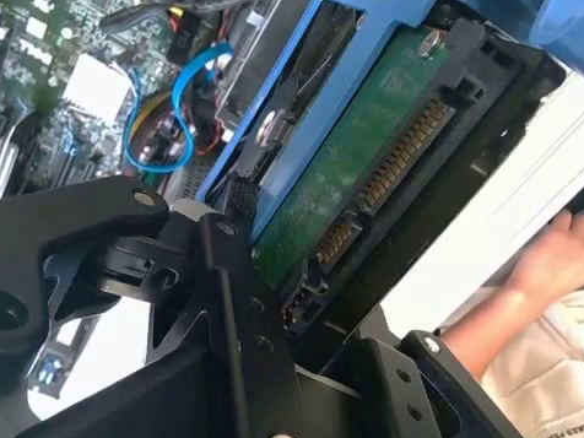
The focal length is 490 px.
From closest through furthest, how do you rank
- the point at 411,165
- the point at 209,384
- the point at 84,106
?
1. the point at 209,384
2. the point at 411,165
3. the point at 84,106

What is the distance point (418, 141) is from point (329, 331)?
45 mm

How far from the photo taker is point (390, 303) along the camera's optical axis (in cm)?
56.0

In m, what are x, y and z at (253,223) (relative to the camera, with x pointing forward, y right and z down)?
(0.131, -0.011, 0.001)

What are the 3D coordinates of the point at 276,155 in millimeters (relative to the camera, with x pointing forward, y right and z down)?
(148, -5, -19)

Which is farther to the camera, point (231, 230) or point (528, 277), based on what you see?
point (528, 277)

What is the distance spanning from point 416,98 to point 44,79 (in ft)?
1.258

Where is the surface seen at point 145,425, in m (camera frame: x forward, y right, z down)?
(0.063, -0.020, 0.028)

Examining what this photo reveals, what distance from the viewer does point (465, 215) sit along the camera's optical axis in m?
0.511

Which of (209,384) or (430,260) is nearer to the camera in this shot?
(209,384)

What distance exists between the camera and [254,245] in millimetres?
128

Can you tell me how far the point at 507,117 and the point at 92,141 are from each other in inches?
15.57

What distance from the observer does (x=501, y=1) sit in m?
0.093

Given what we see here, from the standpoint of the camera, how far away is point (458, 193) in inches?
3.74

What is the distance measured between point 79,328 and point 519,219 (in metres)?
0.456

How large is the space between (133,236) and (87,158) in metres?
0.361

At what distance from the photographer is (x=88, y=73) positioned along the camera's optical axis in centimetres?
38.6

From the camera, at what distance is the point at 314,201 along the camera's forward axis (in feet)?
0.376

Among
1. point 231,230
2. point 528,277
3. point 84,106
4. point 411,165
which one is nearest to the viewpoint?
point 411,165

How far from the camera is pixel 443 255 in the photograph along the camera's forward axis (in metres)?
0.533

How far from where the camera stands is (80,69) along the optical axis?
0.383 metres

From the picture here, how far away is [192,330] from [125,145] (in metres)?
0.269

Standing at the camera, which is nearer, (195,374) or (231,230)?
(195,374)
